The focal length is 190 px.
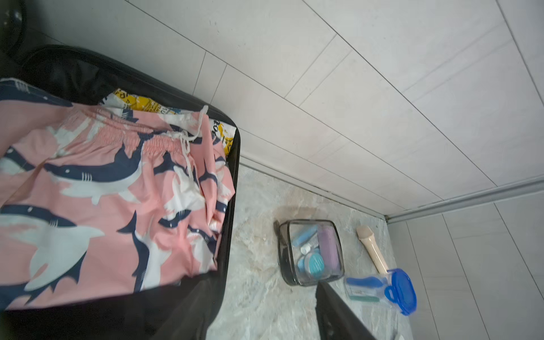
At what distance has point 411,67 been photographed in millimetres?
314

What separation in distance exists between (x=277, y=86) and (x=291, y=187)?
28.9cm

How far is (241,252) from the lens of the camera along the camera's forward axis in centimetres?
41.8

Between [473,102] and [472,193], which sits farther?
[472,193]

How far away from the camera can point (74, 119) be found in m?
0.248

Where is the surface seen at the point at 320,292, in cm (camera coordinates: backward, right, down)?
(-8.7, 2.6, 4.9)

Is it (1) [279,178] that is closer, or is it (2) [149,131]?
(2) [149,131]

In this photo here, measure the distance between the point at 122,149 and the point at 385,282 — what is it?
2.005 ft

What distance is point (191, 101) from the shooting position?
0.369 meters

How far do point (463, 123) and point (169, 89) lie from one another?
0.606 meters

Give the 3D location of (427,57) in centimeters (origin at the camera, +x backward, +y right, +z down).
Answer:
(-30.0, 25.8, -18.0)

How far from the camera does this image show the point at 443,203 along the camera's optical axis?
707 mm

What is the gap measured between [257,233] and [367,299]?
0.338 meters

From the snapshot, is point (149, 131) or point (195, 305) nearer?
point (195, 305)

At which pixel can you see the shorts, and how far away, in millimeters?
(102,191), 262 millimeters

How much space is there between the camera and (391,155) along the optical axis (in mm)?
512

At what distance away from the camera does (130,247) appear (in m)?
0.264

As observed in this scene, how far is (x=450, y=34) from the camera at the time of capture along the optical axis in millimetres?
273
